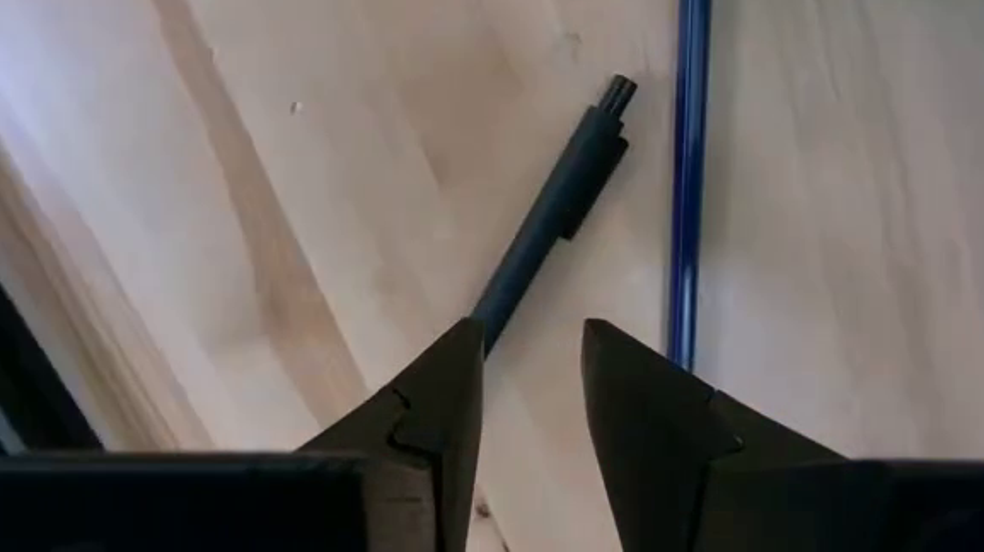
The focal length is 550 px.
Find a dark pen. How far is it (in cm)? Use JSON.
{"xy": [561, 208], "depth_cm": 13.9}
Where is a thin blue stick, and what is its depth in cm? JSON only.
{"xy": [688, 142], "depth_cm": 13.4}
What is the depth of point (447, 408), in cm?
6.9
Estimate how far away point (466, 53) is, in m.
0.132
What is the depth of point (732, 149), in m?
0.134
